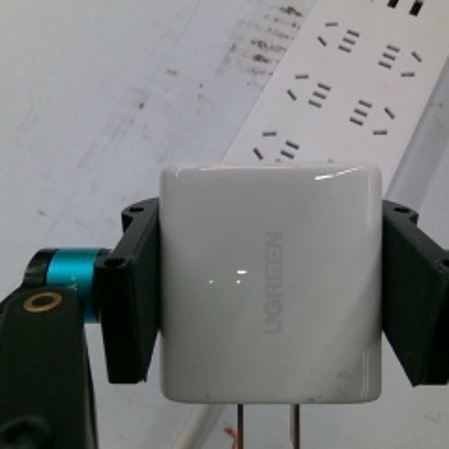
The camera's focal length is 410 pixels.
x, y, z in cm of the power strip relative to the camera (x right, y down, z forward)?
[6.3, -6.6, 22.9]
